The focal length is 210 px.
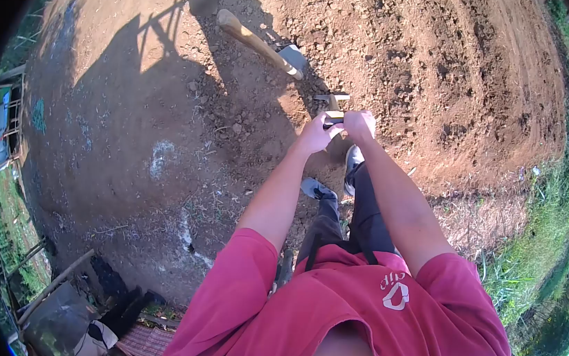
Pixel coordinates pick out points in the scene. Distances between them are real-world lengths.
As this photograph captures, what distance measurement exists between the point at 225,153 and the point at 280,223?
1.027 m

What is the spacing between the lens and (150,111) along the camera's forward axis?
1.135 metres

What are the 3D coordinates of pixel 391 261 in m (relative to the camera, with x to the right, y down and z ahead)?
(0.265, 0.206, 0.453)

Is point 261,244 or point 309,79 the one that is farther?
point 309,79

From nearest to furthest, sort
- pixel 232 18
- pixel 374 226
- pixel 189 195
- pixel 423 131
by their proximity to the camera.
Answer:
pixel 232 18 → pixel 374 226 → pixel 423 131 → pixel 189 195

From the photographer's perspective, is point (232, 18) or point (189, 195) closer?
point (232, 18)

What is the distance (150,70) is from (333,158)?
4.315ft

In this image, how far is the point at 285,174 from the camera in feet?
1.369

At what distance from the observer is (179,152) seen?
1.301m

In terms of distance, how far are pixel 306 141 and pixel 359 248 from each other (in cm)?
31.7

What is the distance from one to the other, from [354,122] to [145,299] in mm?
2402

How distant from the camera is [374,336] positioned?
16.5 cm

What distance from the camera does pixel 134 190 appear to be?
51.34 inches

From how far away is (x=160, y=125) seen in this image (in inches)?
47.18

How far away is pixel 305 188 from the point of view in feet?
4.260

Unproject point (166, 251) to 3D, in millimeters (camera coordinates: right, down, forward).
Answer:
(-968, 571, 1469)

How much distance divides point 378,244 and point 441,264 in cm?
31.1

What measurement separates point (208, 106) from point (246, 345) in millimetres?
1315

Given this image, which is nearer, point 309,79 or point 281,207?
point 281,207

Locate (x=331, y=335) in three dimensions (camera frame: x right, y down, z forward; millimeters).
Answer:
(48, 169, 180)

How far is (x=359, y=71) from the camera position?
1023 millimetres

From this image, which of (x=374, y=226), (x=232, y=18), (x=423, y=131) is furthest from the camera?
(x=423, y=131)

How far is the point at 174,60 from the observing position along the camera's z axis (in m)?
1.120
